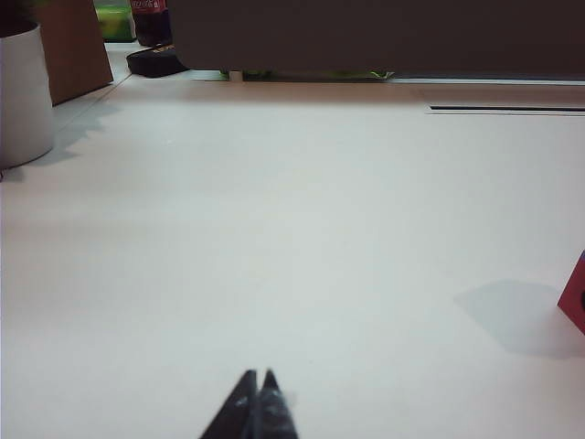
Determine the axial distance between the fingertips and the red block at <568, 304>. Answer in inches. 6.6 in.
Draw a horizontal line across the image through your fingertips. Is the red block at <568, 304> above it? Yes.
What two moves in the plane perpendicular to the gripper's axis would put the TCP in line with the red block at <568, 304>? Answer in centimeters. Right: 19.7 cm / down: 11.5 cm.
